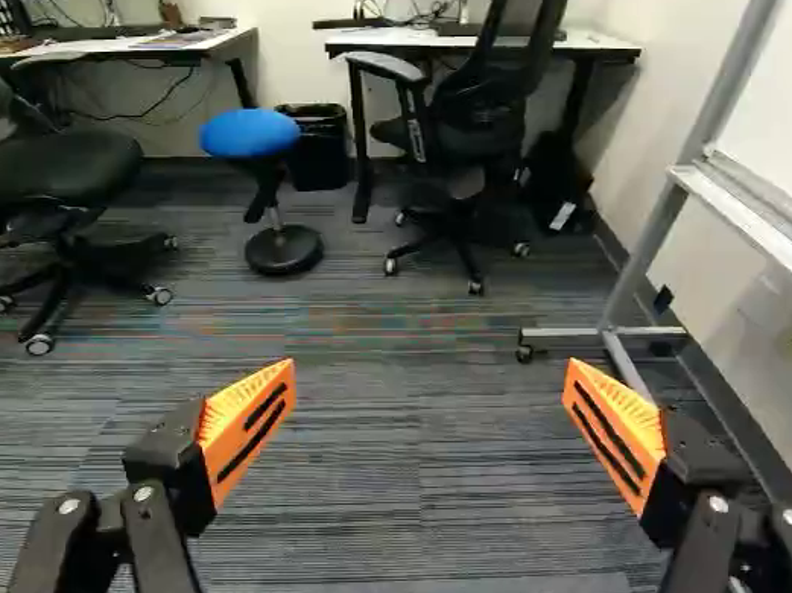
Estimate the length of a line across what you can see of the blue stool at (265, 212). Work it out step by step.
Real span ~ 60.7 cm
Edge pixels: (244, 110), (278, 273)
Span in pixels = sqrt((278 - 244)**2 + (273 - 110)**2) = 167 px
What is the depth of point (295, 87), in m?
1.990
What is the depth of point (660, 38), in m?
1.327
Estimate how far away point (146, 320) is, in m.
1.335
